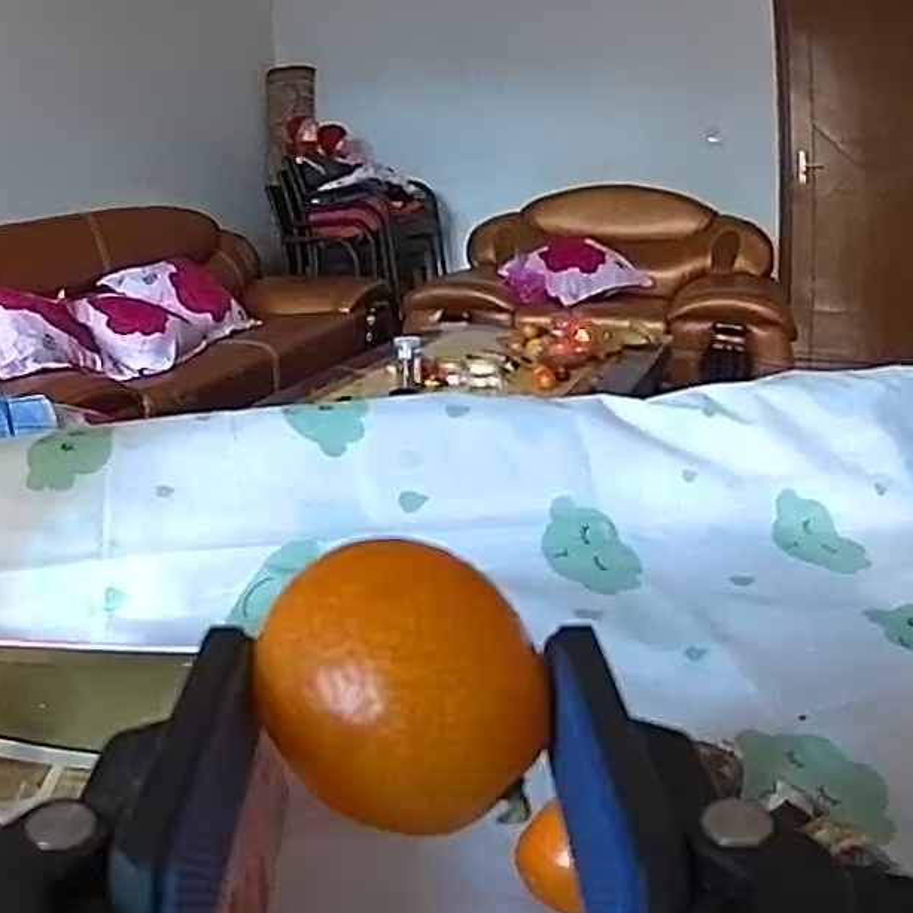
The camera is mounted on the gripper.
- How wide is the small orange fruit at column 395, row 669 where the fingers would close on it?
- about 3.7 centimeters
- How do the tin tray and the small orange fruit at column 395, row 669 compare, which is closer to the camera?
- the small orange fruit
